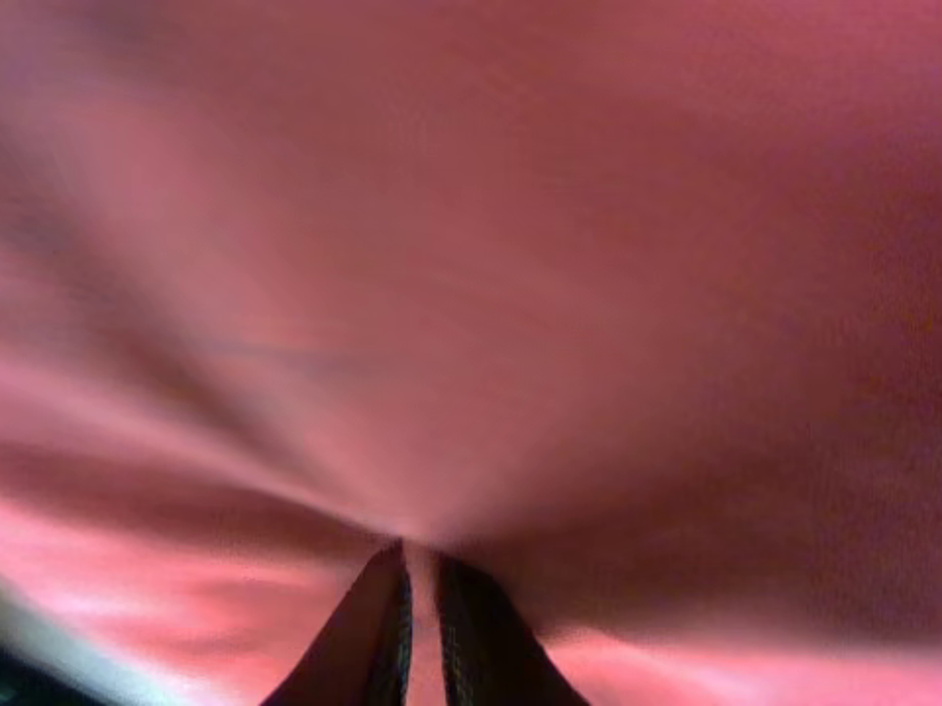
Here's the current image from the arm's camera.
**What planar move lines the claw up with the T-shirt at column 544, row 287, no forward motion (mm)? Return JSON. Count right and down as positive.**
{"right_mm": 13, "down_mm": -48}

